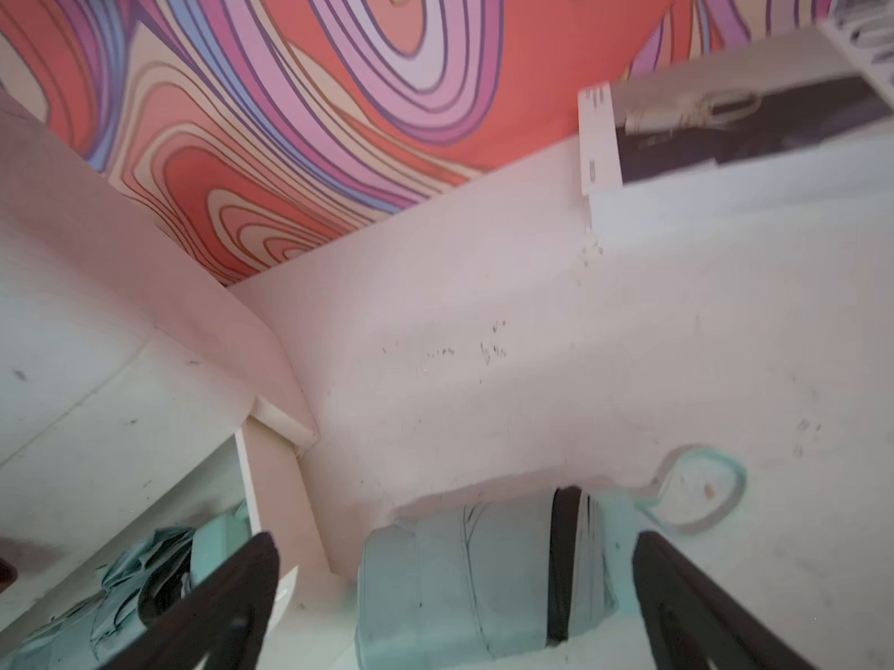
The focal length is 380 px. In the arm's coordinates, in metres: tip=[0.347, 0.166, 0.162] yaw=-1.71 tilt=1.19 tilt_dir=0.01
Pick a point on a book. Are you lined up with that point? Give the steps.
Book: at (870, 101)
Where the gripper would land if lowered vertically: (546, 615)
Gap right in the picture ≈ 0.267 m
Gap up in the picture ≈ 0.269 m
Picture right, in the arm's axes = (cos(yaw), sin(yaw)) = (cos(-1.71), sin(-1.71)) = (-0.139, -0.990)
Picture up, in the arm's axes = (-sin(yaw), cos(yaw)) = (0.990, -0.139)
Move = gap right · picture right + gap up · picture up = 0.267 · (-0.139, -0.990) + 0.269 · (0.990, -0.139) = (0.229, -0.302) m
Goal = tip + move = (0.347, 0.166) + (0.229, -0.302) = (0.576, -0.136) m
Distance to move = √(0.229² + (-0.302)²) = 0.379 m
Lined up (within 0.02 m)? 0.379 ≥ 0.02, so no
